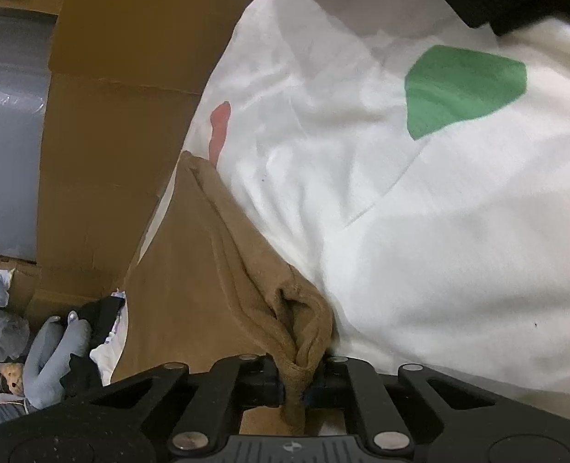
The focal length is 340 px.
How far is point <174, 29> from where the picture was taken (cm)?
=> Looks like 31.1 cm.
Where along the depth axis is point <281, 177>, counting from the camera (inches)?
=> It's roughly 7.9 in from the lens.
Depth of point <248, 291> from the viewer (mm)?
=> Point <248, 291> sits about 155 mm away.
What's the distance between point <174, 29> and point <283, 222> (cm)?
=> It comes to 27.9 cm.
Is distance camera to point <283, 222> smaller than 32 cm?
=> Yes.
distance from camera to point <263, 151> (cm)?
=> Approximately 22.4 cm.
